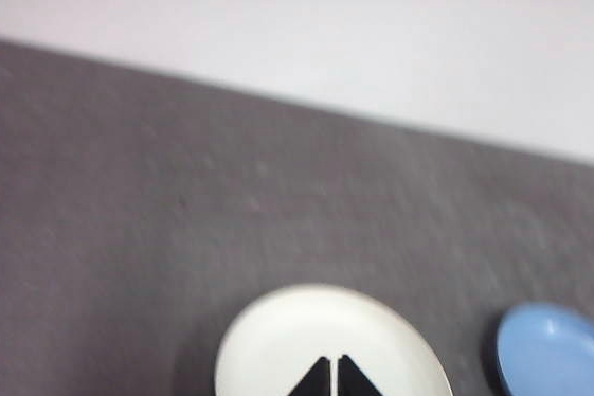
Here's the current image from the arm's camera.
Relative to the TCP, is the white plate seen at x=294, y=349 off to the right? True or false? False
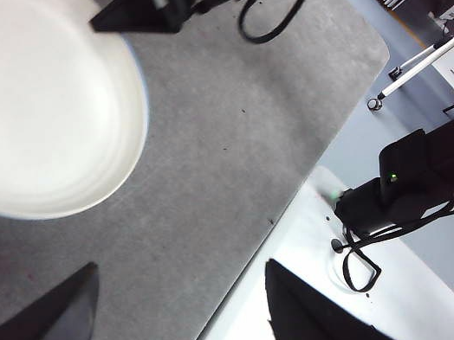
Relative to the TCP, is the white plate seen at x=8, y=99 off to the right? True or false? False
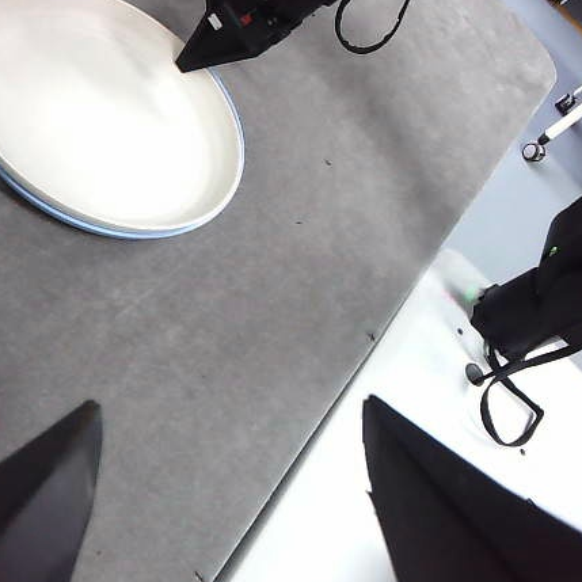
Relative to the TCP, is the white plate seen at x=95, y=105 off to the right? True or false? False
